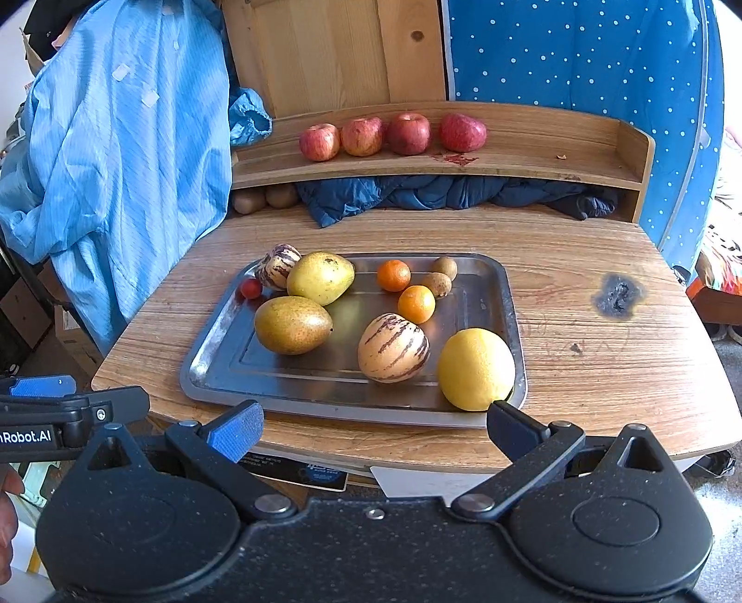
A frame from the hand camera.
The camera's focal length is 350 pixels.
Camera-wise, the striped melon at <393, 346> or the orange at <416, 304>, which is closer?
Answer: The striped melon
Jaw opening for the striped melon at <393, 346>, in cm?
Answer: 4.9 centimetres
From this vantage point, how far off is the cherry tomato, in cm?
Answer: 36.2 centimetres
distance camera the tray
Give it in cm.
Answer: 30.5 centimetres
